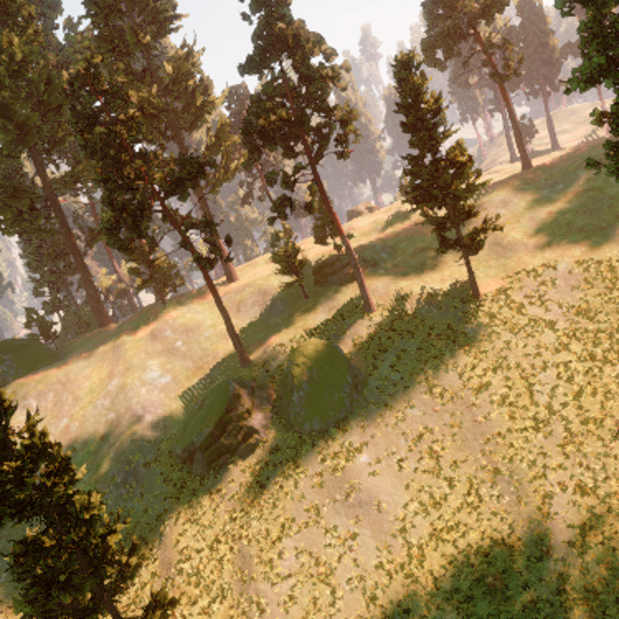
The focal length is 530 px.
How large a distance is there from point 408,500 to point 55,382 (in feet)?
106

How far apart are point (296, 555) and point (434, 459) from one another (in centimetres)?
873

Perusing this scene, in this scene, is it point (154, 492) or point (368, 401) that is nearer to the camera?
point (368, 401)

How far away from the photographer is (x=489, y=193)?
47994 mm

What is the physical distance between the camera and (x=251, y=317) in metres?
46.4

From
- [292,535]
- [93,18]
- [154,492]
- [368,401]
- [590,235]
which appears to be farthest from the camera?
[93,18]

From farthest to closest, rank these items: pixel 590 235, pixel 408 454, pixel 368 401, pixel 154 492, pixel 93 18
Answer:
pixel 93 18 > pixel 590 235 > pixel 154 492 > pixel 368 401 > pixel 408 454

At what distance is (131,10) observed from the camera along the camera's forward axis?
5161 centimetres

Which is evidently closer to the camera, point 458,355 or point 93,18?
point 458,355

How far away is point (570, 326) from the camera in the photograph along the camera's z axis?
32.7m

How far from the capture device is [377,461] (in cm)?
2954

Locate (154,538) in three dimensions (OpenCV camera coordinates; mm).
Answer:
(-9579, 13905, 31872)

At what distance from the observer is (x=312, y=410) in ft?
106

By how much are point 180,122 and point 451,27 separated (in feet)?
88.2

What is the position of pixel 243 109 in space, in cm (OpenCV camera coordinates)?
(-920, -2721, 7006)

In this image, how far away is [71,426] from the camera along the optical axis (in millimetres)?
40354

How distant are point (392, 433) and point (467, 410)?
4296 millimetres

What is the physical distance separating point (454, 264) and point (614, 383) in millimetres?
16062

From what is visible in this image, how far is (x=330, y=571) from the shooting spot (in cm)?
2587

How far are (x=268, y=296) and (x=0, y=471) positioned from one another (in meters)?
29.9

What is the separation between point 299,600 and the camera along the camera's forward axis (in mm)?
25312

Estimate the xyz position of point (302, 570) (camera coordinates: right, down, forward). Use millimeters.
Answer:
(-473, 12671, 26395)

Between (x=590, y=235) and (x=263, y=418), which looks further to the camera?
(x=590, y=235)
